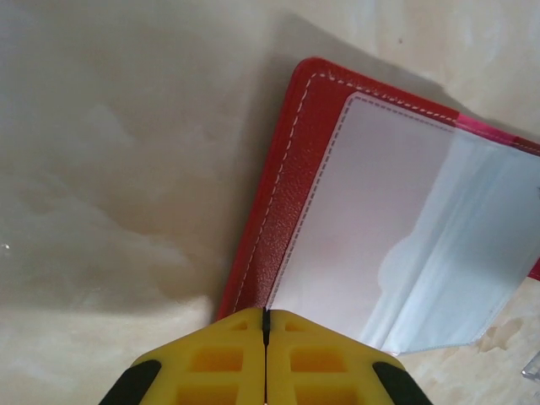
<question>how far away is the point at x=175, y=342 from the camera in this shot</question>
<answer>7.1 centimetres</answer>
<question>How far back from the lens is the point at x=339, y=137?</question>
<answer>8.7 centimetres</answer>
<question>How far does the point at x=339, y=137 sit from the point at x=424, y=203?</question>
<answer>4.5 centimetres</answer>
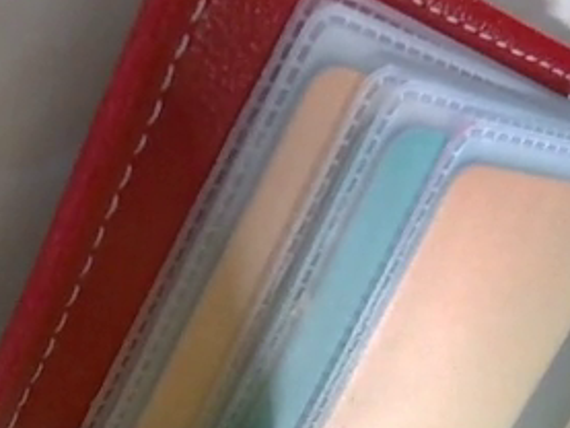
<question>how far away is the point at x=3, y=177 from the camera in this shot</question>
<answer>7.3 centimetres</answer>
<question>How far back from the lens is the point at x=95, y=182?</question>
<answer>7.1 centimetres</answer>
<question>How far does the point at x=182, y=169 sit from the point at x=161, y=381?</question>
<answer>2.2 centimetres</answer>
